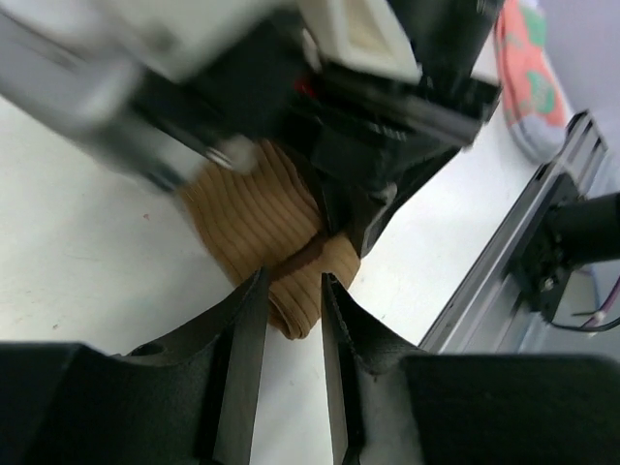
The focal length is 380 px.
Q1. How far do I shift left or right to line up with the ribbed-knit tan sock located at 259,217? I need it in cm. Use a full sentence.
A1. The lateral move that lines the hand up with the ribbed-knit tan sock located at 259,217 is 1.9 cm to the left.

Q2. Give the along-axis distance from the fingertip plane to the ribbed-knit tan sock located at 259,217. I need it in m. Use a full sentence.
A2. The forward distance from the fingertips along the tool axis to the ribbed-knit tan sock located at 259,217 is 0.046 m.

